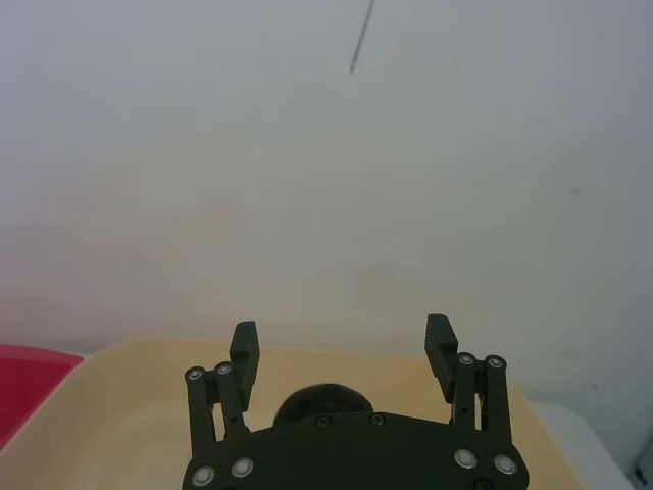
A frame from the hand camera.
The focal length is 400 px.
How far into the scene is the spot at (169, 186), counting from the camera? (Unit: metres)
0.359

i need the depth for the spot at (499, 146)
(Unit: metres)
0.328

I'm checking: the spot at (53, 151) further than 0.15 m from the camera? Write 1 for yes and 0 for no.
1

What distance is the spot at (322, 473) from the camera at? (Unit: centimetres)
9.7

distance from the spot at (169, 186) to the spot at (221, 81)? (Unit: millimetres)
105

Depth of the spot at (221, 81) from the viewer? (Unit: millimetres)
318

